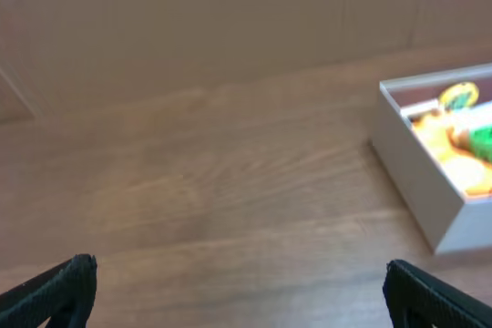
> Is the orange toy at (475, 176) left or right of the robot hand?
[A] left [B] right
B
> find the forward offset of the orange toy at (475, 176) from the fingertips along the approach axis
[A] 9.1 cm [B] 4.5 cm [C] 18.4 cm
C
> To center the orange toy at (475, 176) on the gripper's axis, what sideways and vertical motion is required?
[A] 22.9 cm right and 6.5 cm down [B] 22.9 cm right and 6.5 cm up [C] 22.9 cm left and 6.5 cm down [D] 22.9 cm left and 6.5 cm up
A
